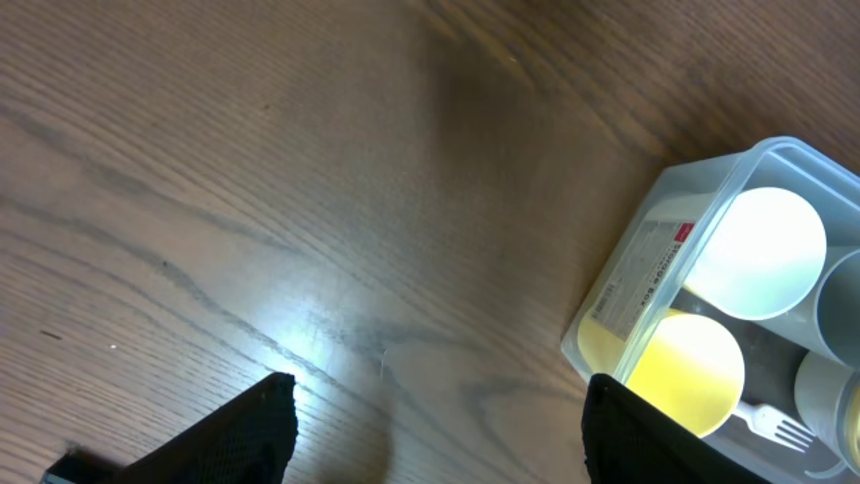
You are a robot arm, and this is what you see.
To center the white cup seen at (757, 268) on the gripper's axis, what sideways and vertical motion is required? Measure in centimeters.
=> right: 18.4 centimeters and down: 4.8 centimeters
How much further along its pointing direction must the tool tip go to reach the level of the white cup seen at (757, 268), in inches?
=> 5.6 inches
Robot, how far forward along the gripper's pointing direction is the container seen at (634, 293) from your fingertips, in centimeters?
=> 15.1 centimeters
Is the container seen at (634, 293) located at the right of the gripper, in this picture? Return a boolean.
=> true
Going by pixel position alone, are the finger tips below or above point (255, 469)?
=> above
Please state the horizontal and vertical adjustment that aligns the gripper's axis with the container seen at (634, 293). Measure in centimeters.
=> right: 12.1 centimeters and down: 7.0 centimeters
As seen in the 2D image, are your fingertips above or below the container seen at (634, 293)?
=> below
